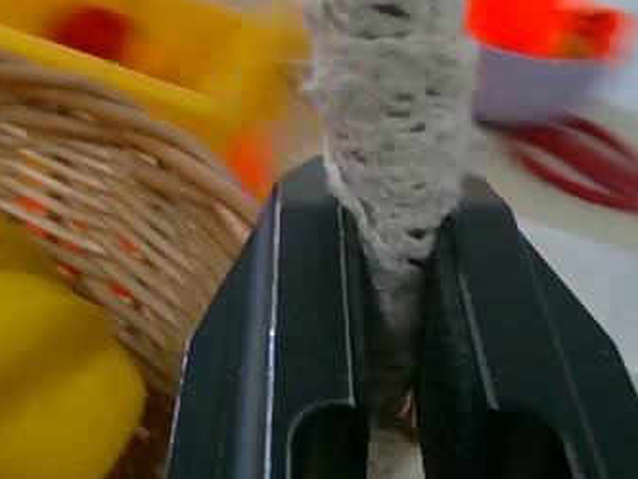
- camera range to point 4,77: 20cm.
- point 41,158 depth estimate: 21cm.
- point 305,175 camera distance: 8cm.
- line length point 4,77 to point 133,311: 7cm.
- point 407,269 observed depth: 7cm.
